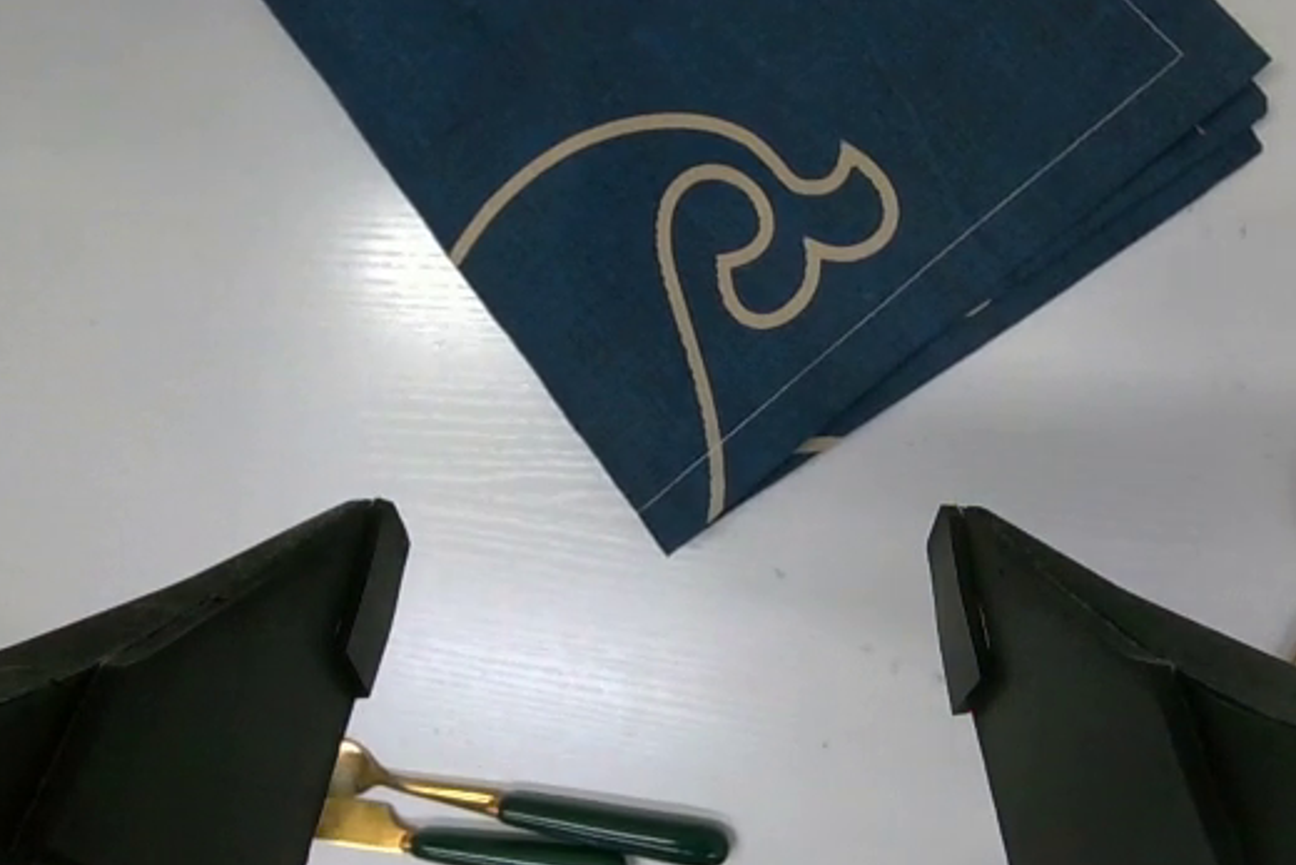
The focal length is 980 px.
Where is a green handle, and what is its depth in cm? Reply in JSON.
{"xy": [674, 838], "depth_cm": 33.9}
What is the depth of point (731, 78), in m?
0.311
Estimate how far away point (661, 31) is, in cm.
31.3
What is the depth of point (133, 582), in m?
0.375
